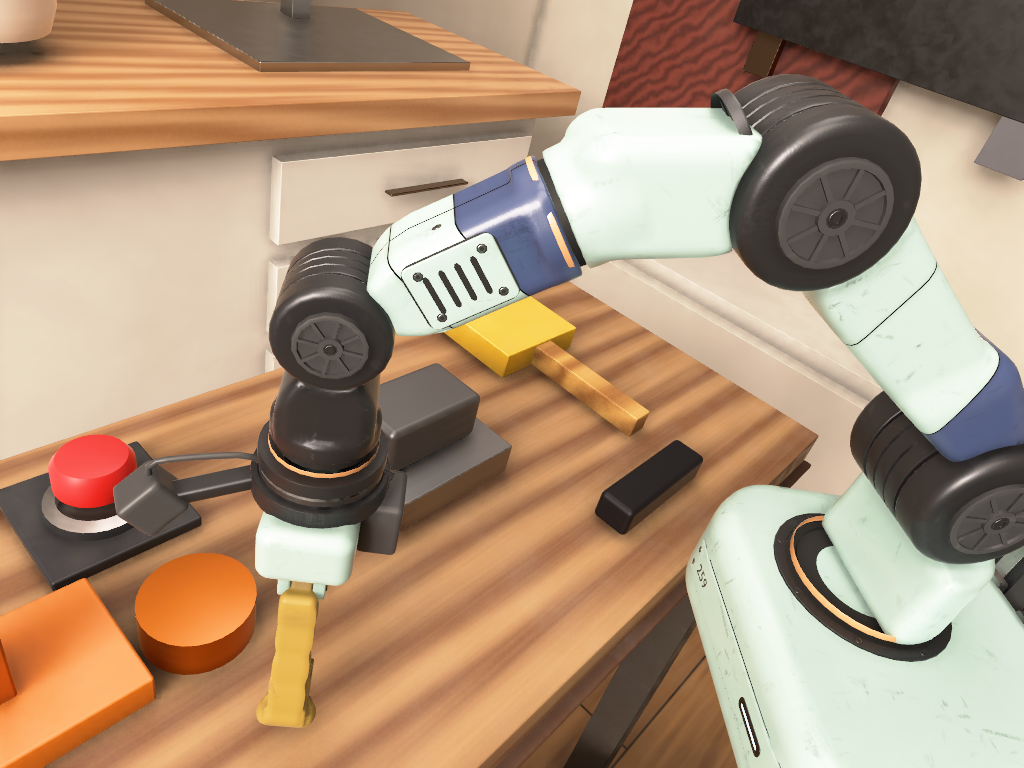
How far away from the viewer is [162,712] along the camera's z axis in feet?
1.368

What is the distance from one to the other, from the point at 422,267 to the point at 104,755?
13.09 inches

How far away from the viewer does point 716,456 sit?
74.3 cm

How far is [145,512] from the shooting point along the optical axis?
1.111 feet

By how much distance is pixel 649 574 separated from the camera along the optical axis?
1.935 feet

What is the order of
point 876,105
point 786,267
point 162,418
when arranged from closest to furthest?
point 786,267, point 162,418, point 876,105

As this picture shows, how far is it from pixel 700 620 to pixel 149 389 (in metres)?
0.985

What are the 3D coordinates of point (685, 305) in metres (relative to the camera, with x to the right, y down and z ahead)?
(0.423, -0.191, 1.740)

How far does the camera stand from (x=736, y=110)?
0.267 metres

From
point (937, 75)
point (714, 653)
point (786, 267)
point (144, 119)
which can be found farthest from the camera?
point (937, 75)

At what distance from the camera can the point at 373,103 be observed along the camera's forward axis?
109.6 cm

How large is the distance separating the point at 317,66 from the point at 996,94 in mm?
1352

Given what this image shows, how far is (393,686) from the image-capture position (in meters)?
0.462

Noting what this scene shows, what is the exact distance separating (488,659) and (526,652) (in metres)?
0.029

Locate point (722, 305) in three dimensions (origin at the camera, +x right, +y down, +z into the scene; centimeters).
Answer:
(51.0, -19.0, 172.7)

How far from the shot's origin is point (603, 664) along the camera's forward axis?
55.5 centimetres

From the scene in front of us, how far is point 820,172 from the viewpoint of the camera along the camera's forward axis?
0.258 metres

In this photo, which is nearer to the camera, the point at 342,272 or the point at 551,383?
the point at 342,272

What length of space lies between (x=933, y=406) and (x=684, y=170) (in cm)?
18.1

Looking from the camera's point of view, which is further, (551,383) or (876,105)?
(876,105)

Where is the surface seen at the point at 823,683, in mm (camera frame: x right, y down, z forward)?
(174, 167, 399)

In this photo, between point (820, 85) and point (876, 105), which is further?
point (876, 105)

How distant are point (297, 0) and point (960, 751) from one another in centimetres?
145.0
